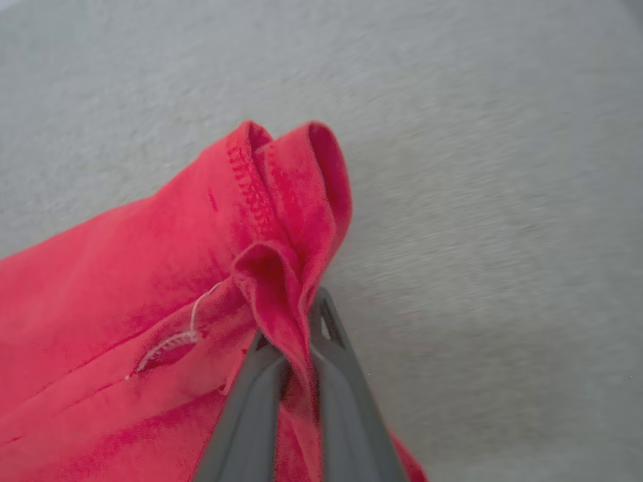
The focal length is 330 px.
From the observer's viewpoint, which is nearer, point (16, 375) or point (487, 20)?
point (16, 375)

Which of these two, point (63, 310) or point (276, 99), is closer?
point (63, 310)

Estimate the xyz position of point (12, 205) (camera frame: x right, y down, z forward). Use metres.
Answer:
(-0.189, -0.022, 0.182)

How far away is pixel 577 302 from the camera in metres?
0.154

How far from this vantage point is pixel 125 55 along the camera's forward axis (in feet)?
0.709

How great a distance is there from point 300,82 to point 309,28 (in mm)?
46

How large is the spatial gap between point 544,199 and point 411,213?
0.209 feet

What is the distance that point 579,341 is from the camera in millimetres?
150

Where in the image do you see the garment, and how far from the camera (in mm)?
(66, 321), 133 mm

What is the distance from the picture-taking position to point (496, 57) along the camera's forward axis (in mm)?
191

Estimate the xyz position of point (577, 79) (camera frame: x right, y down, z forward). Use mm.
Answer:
(136, -86, 182)

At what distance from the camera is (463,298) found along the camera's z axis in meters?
0.157

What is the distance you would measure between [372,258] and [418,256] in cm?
2.2

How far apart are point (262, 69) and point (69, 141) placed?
131 millimetres

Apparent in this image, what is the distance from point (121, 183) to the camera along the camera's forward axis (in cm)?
18.0

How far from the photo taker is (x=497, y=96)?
0.598 feet

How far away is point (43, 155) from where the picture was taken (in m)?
0.192
